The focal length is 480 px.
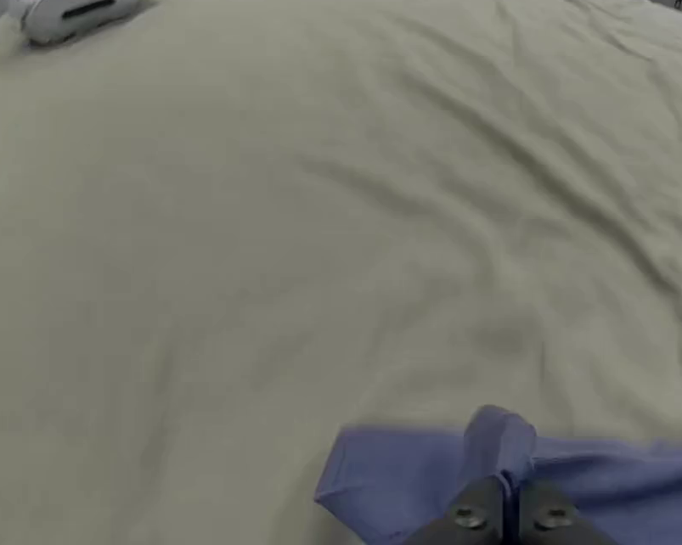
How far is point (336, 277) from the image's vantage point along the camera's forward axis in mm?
265

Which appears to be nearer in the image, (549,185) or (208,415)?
(208,415)

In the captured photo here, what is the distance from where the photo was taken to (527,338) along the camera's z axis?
23.1 cm

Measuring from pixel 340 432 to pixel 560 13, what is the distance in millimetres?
694

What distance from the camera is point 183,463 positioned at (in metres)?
0.200

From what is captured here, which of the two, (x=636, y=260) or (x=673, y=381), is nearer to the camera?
(x=673, y=381)

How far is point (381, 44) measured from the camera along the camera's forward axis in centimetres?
48.2

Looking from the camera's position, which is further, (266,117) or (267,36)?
(267,36)

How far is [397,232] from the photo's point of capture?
0.943 ft

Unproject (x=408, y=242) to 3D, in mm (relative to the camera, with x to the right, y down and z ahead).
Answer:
(39, -18, 280)

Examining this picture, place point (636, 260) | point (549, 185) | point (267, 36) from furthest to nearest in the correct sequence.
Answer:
point (267, 36), point (549, 185), point (636, 260)

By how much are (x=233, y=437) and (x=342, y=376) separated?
0.189 ft

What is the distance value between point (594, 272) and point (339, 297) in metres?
0.152

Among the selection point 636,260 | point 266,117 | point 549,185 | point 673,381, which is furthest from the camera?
point 266,117

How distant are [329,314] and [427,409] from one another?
0.233 ft

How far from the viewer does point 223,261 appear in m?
0.278

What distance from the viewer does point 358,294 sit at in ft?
0.841

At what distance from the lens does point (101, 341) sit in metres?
0.245

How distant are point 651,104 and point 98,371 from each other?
1.748 feet

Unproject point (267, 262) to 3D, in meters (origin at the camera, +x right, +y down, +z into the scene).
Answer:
(-0.042, -0.005, 0.275)

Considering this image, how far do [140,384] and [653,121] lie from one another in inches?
18.88

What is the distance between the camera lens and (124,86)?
439 mm

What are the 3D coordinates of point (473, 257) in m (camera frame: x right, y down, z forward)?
(0.076, -0.009, 0.271)
